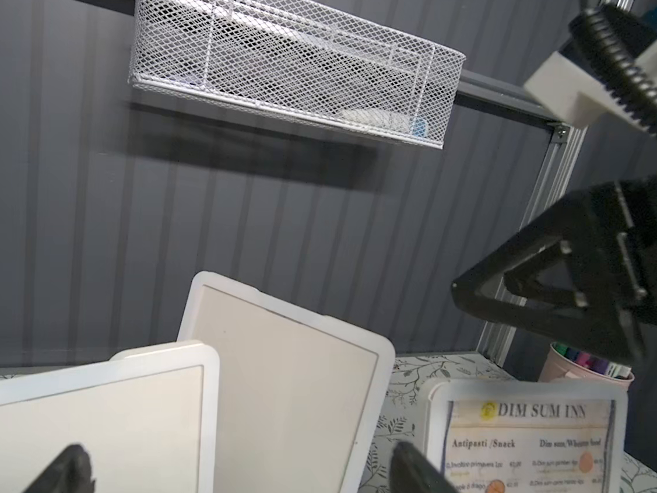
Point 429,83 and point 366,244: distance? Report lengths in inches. approx. 10.6 inches
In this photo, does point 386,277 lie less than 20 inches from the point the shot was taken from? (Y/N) N
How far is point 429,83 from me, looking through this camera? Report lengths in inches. approx. 20.1 inches
